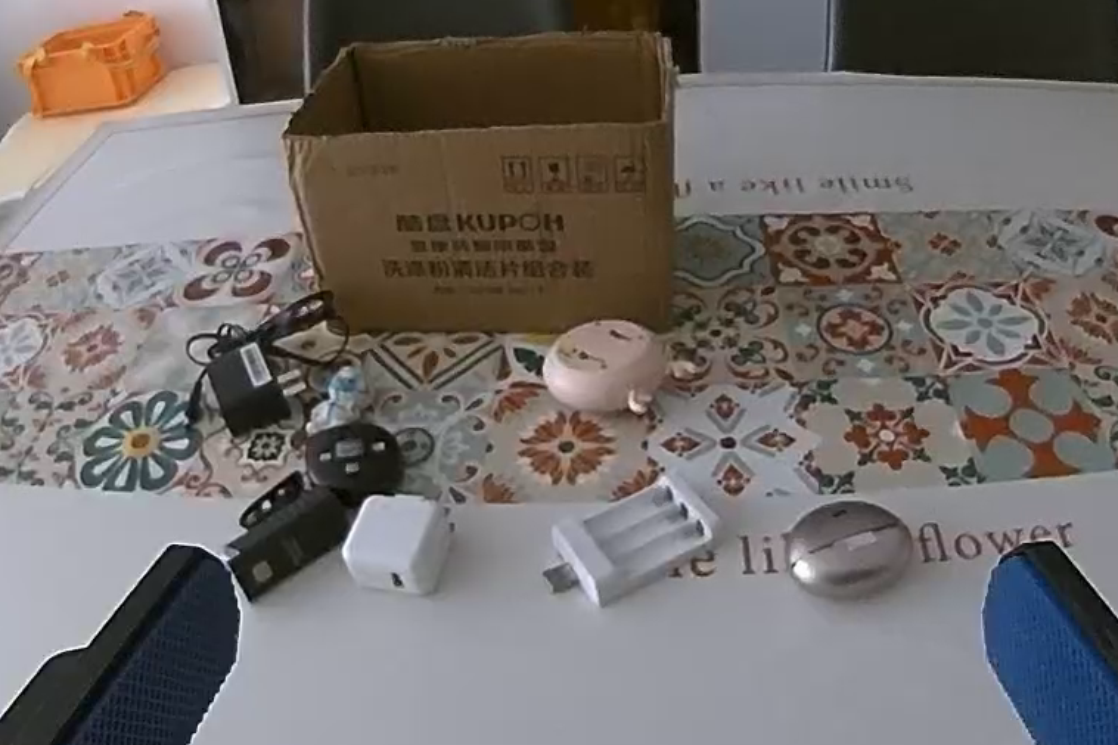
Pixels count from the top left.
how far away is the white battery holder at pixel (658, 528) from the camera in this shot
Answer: Roughly 45.2 centimetres.
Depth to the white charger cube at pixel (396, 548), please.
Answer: The depth is 42.0 centimetres.
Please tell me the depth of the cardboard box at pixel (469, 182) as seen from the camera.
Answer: Its depth is about 52.4 centimetres.
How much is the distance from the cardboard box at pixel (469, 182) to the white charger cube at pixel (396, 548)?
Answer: Straight line: 21.6 centimetres.
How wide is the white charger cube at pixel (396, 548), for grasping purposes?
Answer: 5.0 centimetres wide.
